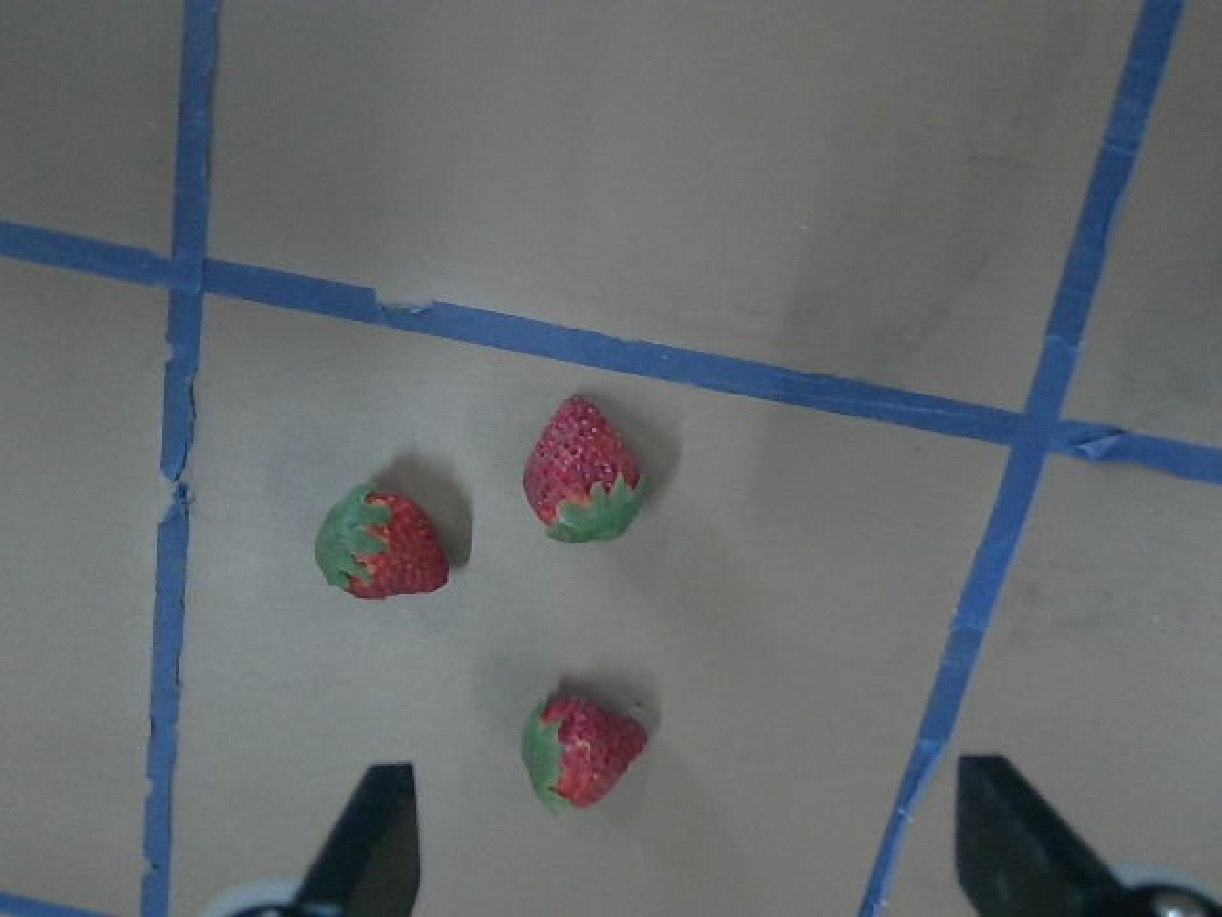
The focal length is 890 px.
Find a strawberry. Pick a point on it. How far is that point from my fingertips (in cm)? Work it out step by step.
Where the fingertips would meet: at (681, 781), depth ≈ 16.0 cm
Strawberry: at (375, 545), depth ≈ 23.9 cm
Ahead = object depth - fingertip depth = 23.9 - 16.0 = 7.9 cm
Right of the fingertips ≈ -7.7 cm
Down from the fingertips ≈ -3.5 cm
Straight-line distance = √(ahead² + right² + down²) = √(7.9² + (-7.7)² + (-3.5)²) = 11.6 cm
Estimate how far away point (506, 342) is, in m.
0.251
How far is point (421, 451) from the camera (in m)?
0.261
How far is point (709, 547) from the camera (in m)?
0.264
